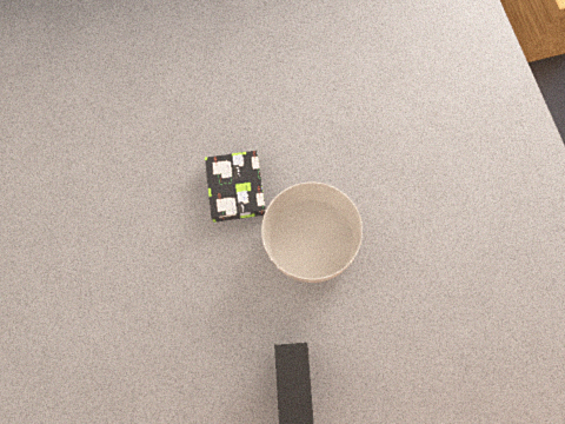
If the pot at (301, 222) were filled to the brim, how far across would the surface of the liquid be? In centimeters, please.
13.4
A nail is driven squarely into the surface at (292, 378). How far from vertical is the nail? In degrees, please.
0
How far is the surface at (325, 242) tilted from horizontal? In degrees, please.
0
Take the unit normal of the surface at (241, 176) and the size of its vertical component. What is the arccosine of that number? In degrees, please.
0
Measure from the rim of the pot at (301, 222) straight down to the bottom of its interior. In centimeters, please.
5.6
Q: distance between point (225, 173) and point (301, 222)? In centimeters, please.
13.2
